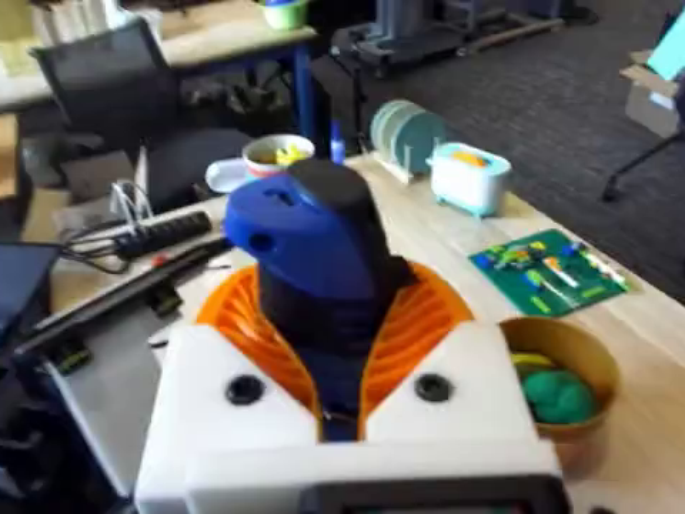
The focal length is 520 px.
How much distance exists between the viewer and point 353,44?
340.6 cm

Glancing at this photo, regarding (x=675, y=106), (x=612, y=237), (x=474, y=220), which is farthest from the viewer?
(x=612, y=237)

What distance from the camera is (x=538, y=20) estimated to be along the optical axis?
447.6cm

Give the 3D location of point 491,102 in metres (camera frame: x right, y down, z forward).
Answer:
(0.979, -1.021, 3.455)

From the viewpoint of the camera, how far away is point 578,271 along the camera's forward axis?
800 millimetres

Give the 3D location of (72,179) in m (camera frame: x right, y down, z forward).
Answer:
(-0.641, -0.184, 1.218)

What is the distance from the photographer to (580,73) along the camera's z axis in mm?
3822

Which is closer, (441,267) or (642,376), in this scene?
(642,376)

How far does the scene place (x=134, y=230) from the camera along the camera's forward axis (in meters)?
0.896

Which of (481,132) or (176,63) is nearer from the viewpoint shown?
(176,63)

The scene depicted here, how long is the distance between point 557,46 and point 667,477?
448.8cm

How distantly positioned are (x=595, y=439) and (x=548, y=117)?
3.021 metres

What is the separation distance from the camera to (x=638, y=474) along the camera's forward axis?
0.547 m

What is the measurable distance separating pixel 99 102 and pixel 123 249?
36.71 inches

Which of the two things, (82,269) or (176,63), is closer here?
(82,269)

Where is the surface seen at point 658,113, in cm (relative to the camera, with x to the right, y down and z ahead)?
(173.6, -79.0, 290.9)

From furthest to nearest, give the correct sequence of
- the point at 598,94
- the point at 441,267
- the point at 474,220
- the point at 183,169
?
the point at 598,94
the point at 183,169
the point at 474,220
the point at 441,267

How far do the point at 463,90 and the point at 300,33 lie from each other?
206.2 cm

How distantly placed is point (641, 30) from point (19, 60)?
15.670ft

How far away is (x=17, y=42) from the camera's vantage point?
1560 mm

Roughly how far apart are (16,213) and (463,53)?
3759 millimetres

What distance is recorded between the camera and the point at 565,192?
8.267 feet

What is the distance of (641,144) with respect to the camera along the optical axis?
2.892 meters
